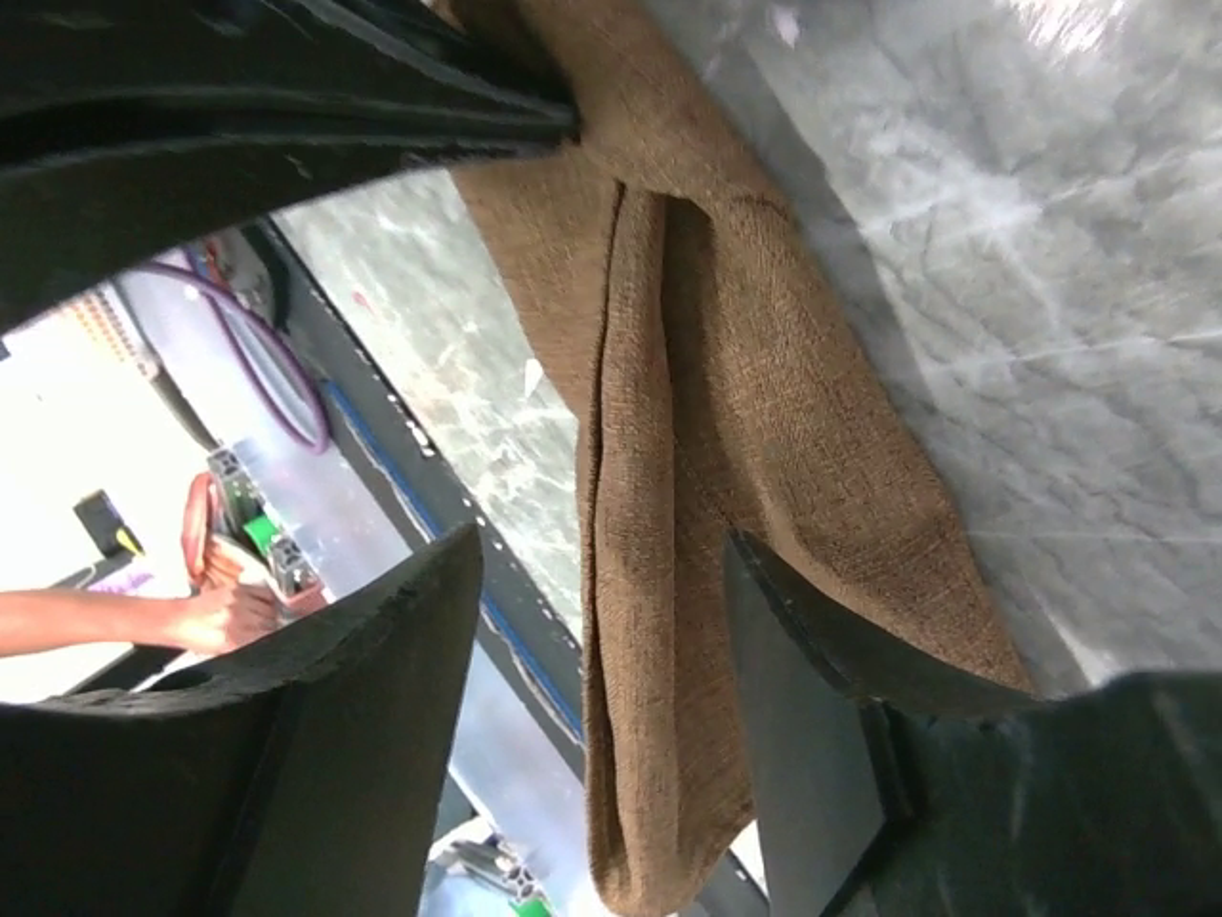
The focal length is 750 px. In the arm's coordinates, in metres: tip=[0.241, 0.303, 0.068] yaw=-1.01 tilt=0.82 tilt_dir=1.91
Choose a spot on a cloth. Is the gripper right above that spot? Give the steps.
Cloth: pixel (680, 316)
Spot straight below the gripper: (733, 454)
Offset right in the picture ≈ -0.019 m
Offset up in the picture ≈ 0.028 m
Picture right, in the arm's axes = (cos(yaw), sin(yaw)) = (cos(-1.01), sin(-1.01)) = (0.532, -0.847)
Picture up, in the arm's axes = (-sin(yaw), cos(yaw)) = (0.847, 0.532)
Move = offset right × picture right + offset up × picture up = -0.019 × (0.532, -0.847) + 0.028 × (0.847, 0.532) = (0.014, 0.031) m
Target = tip + move = (0.241, 0.303) + (0.014, 0.031) = (0.255, 0.334) m
Distance to move = √(0.014² + 0.031²) = 0.034 m
Lined up (within 0.02 m)? 0.034 ≥ 0.02, so no
